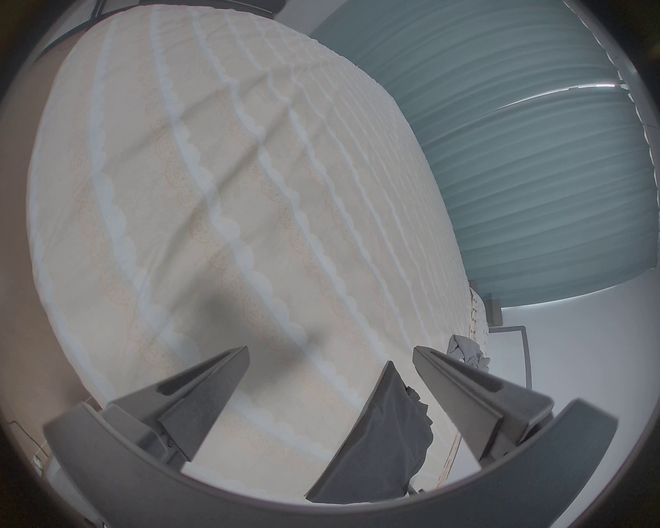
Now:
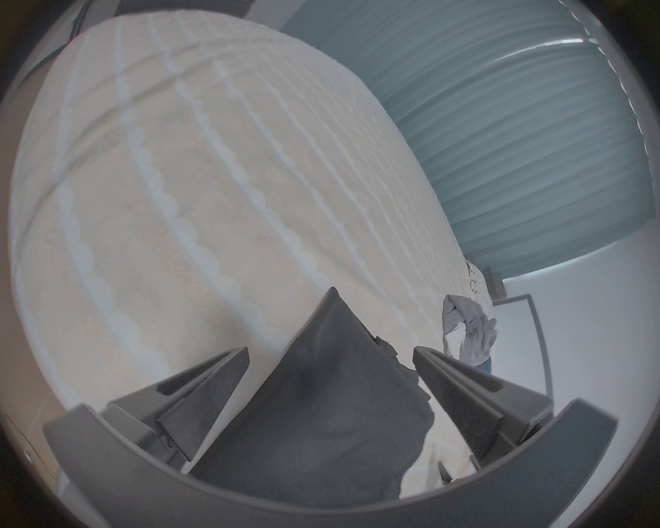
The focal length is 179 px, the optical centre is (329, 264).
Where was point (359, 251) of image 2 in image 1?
[404, 324]
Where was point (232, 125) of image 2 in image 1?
[327, 224]
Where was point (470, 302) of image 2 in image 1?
[470, 342]
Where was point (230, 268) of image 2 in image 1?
[342, 370]
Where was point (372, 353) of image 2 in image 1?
[405, 399]
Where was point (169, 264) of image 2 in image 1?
[309, 381]
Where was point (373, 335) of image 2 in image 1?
[405, 385]
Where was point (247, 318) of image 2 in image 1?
[350, 398]
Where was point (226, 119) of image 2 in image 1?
[321, 215]
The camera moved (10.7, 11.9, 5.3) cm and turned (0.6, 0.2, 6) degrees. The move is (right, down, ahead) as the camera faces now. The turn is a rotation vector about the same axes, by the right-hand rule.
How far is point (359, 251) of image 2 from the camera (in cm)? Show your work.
Same point in image 1: (404, 324)
Lens distortion: too large to triangulate
Estimated depth ~ 25.4 cm
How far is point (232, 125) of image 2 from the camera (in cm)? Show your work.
Same point in image 1: (327, 224)
Lens distortion: too large to triangulate
Estimated depth ~ 16.3 cm
